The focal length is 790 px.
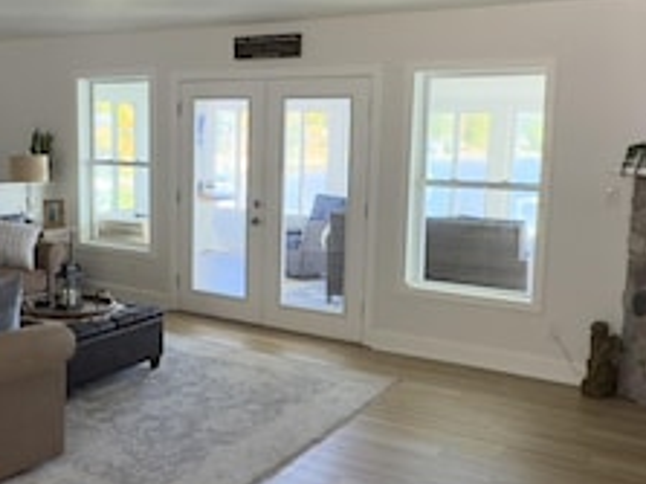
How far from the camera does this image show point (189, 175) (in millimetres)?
6205

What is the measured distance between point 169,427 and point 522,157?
107 inches

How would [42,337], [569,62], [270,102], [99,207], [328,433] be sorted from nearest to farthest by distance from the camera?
[42,337]
[328,433]
[569,62]
[270,102]
[99,207]

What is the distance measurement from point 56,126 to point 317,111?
2.60 metres

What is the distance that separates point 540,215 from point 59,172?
4.17m

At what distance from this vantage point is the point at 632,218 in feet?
15.3

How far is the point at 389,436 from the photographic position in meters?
4.00

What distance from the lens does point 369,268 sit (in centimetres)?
554

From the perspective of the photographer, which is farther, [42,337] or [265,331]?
[265,331]

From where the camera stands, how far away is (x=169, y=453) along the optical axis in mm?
3588

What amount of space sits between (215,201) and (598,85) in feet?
9.57

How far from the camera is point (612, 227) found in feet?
15.5

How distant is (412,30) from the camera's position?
5.19 meters

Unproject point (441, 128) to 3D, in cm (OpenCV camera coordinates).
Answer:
(77, -74, 528)

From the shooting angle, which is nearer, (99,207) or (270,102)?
(270,102)

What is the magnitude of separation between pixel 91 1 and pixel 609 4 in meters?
3.06

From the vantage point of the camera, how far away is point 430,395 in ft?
15.2

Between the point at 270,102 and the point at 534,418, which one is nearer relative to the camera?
the point at 534,418

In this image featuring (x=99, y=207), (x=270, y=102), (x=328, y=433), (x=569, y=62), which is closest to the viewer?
(x=328, y=433)

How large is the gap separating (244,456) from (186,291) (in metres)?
2.91

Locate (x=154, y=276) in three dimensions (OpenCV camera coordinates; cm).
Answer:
(-141, 29, 653)

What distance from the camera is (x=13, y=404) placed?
3214mm

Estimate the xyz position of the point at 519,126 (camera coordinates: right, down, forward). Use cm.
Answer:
(121, -72, 501)
